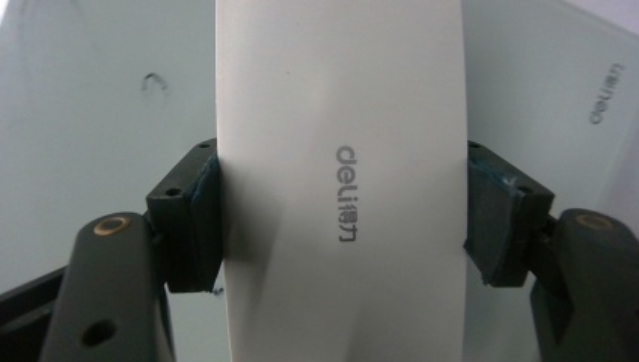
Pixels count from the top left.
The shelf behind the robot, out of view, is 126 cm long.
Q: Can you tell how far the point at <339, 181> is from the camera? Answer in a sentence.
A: Looking through the camera, the point at <339, 181> is about 94 millimeters away.
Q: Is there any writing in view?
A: Yes, there is.
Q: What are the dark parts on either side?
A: gripper jaws
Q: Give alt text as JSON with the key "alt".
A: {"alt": "A pale, plain object with printed lettering held between two dark gripper jaws above a light surface"}
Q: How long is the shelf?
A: 126 cm
